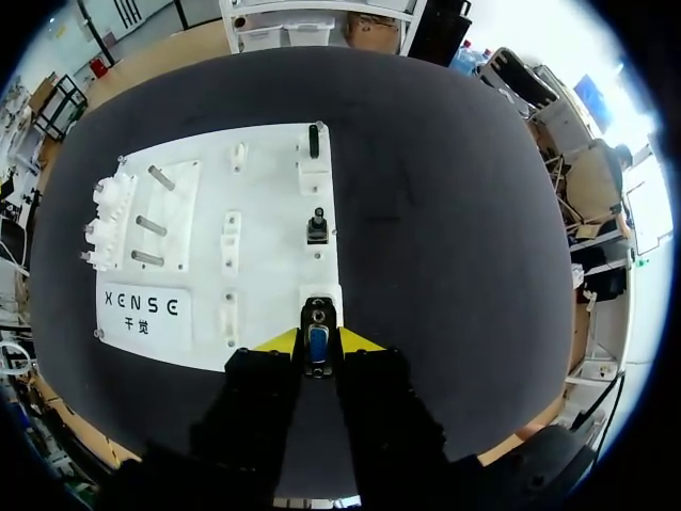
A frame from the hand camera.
Which is nearest the camera out of the surface at (168, 393) and the surface at (374, 120)?

The surface at (168, 393).

Work out how far the surface at (357, 161) is from the camera's viewpoint.

22.4cm.

What's the range from the camera to the surface at (410, 154)?

23.6cm.

How far off is the surface at (376, 184) from whoever took this picture?

22.2cm.

Depth reading at the surface at (491, 291)?

21.8cm.

Checking: how far is the surface at (289, 205) from my camera right now?

19.8cm.

